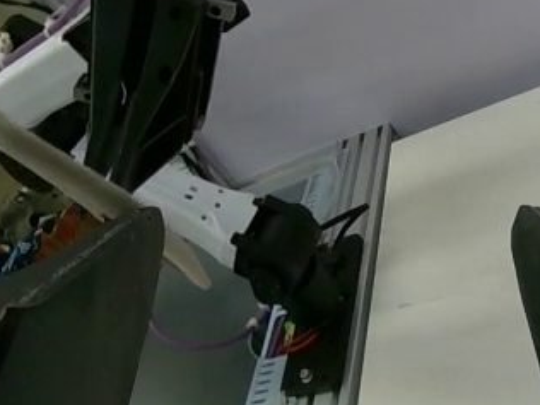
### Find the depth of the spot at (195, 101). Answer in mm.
387 mm

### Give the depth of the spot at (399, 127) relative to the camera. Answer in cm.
93.5 cm

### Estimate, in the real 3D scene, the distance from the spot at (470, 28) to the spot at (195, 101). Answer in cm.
52.2 cm

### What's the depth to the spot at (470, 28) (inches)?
31.2 in

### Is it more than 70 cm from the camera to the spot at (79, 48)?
no

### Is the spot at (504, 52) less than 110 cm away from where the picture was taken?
yes

